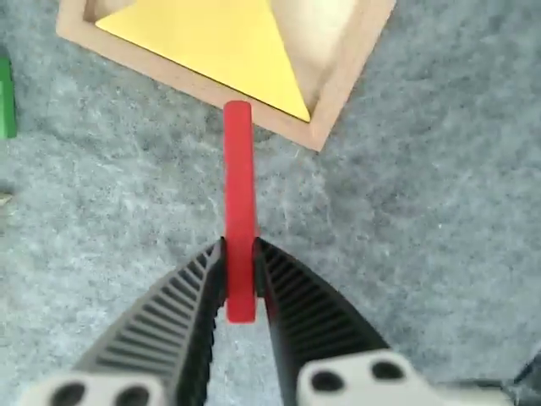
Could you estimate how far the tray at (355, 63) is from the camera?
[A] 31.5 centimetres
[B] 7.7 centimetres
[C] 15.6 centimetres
[C] 15.6 centimetres
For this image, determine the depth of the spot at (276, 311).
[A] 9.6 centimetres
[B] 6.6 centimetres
[A] 9.6 centimetres
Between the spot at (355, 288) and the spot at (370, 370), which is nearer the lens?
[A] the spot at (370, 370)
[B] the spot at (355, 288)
[A] the spot at (370, 370)
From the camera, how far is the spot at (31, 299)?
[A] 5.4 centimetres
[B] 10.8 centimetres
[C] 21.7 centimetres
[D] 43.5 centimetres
[C] 21.7 centimetres
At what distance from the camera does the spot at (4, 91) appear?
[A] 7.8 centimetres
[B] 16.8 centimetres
[B] 16.8 centimetres
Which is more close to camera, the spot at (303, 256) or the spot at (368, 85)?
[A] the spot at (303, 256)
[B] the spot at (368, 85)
[B] the spot at (368, 85)
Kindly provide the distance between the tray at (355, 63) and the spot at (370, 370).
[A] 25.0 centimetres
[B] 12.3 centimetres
[B] 12.3 centimetres
